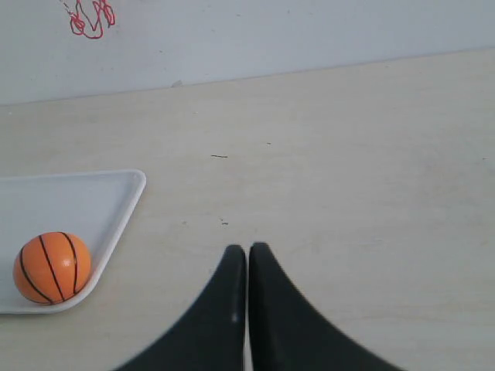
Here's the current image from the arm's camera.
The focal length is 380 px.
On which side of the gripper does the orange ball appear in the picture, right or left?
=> left
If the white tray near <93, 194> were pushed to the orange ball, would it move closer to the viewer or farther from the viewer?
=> closer
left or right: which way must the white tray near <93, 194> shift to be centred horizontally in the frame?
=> right
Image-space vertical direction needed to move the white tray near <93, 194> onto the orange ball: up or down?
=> down
